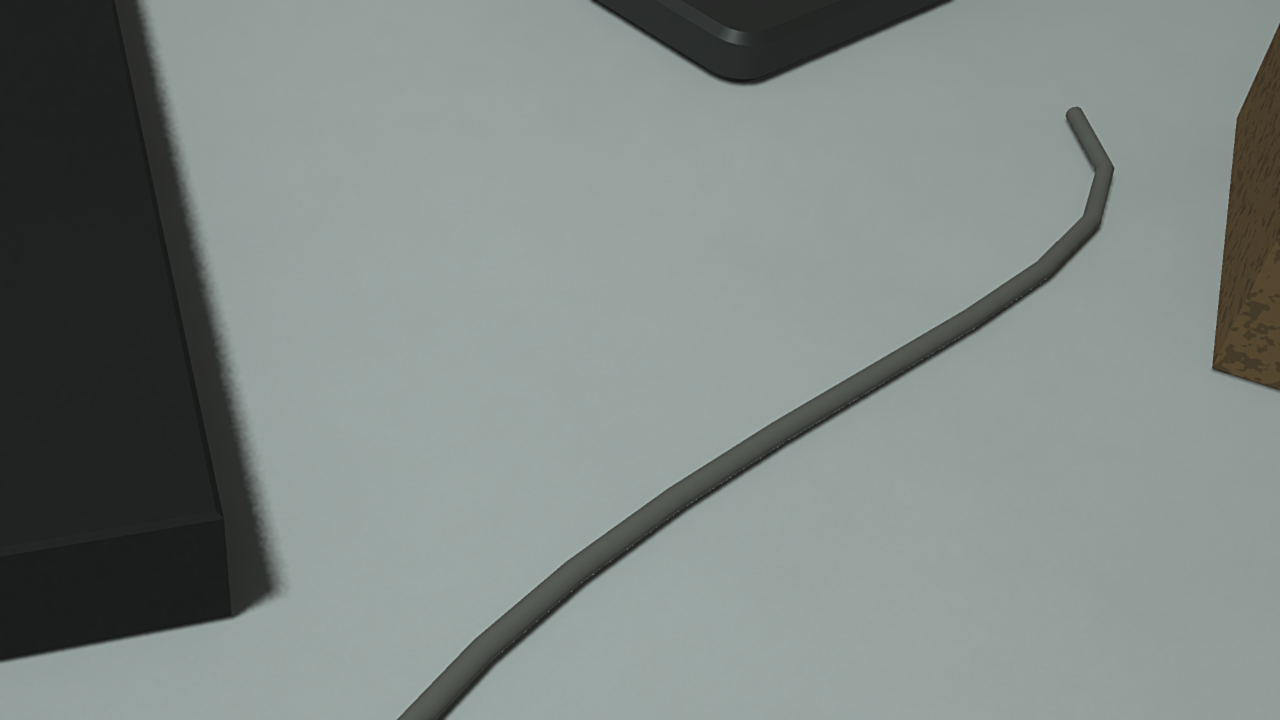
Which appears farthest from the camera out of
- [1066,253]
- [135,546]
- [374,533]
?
[1066,253]

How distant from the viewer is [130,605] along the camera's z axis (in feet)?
0.630

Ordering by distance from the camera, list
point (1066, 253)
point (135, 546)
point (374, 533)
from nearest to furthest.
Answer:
point (135, 546), point (374, 533), point (1066, 253)

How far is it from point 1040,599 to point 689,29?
15.3 centimetres

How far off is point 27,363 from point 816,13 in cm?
18.9

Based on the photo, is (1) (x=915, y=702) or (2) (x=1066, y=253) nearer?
(1) (x=915, y=702)

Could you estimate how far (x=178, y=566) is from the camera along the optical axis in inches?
7.50

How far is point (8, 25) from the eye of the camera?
265 mm

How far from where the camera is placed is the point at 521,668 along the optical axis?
0.201m

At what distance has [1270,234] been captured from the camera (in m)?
0.255

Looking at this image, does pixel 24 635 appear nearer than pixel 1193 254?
Yes

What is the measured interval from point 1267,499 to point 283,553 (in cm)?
15.6

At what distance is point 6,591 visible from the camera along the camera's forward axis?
0.183 metres

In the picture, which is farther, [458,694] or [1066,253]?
[1066,253]

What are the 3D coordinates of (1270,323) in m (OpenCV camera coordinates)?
(0.108, -0.006, 0.258)

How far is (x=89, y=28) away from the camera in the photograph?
26.7cm

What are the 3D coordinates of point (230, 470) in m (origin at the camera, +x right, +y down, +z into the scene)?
(-0.060, 0.016, 0.220)

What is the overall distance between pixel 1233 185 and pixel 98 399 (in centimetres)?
22.8

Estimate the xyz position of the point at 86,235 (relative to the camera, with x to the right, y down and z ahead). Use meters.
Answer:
(-0.082, -0.019, 0.224)

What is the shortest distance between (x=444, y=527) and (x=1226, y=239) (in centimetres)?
17.1

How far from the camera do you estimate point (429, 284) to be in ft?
0.848

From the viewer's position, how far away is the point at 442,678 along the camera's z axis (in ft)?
0.634

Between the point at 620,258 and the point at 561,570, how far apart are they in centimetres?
7.8
